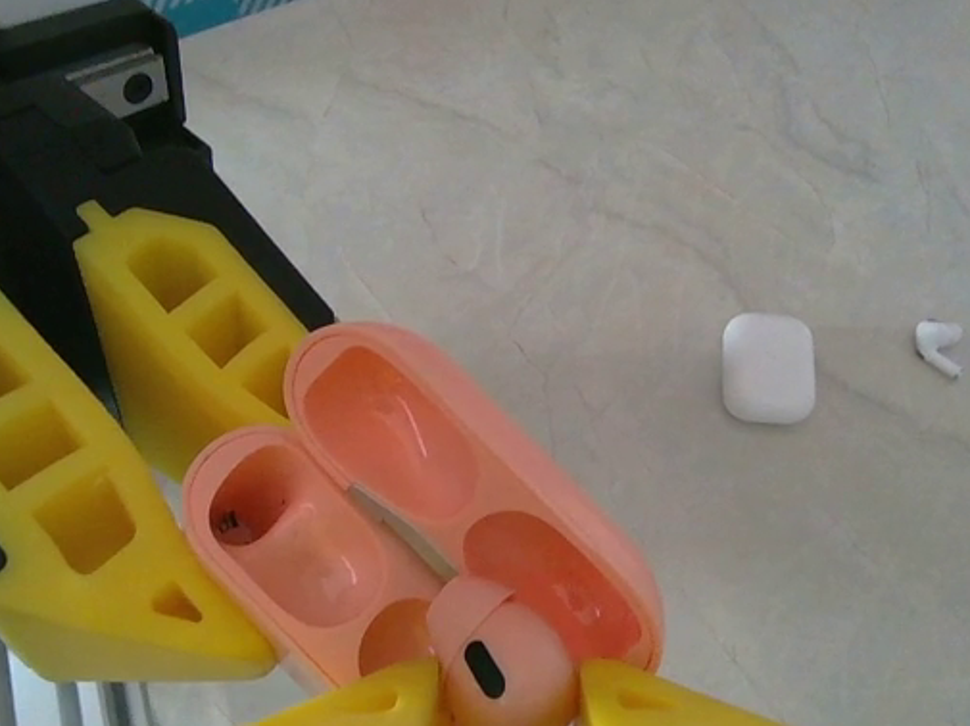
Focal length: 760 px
If the robot grabbed the salmon-pink earbud at (504, 659) when it meant to grab the white earbud at (938, 346), did it err to the left or right?
Left.

If both were the same real size, which would look bigger in the photo: the salmon-pink earbud at (504, 659) or the white earbud at (938, 346)?
The salmon-pink earbud.

Using clock directions with 12 straight ahead, is the closed white case at (767, 365) nearer 3 o'clock or 9 o'clock for someone in front of the camera facing it?
9 o'clock.

Which would a lidar pulse from the camera bounce back from later: the salmon-pink earbud at (504, 659) or the white earbud at (938, 346)?
The white earbud.

To back away from the closed white case at (767, 365), should the gripper move toward the right or left side of the image?
Left.

Which side edge of the frame is the white earbud at (938, 346) farthest from: right or left?
Left.

